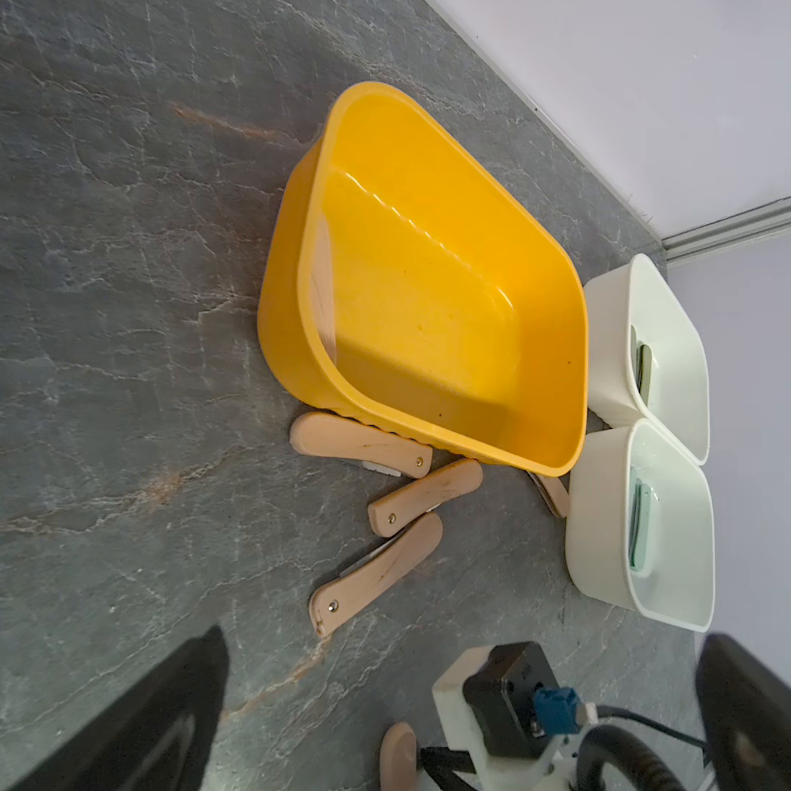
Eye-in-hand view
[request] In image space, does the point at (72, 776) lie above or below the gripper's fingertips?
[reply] The point at (72, 776) appears below the gripper's fingertips in the image.
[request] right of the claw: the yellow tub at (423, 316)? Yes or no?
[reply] No.
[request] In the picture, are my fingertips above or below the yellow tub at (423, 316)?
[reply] In the picture, the fingertips are below the yellow tub at (423, 316).
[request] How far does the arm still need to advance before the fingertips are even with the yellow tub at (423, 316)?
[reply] 26.7 centimeters from the fingertips.
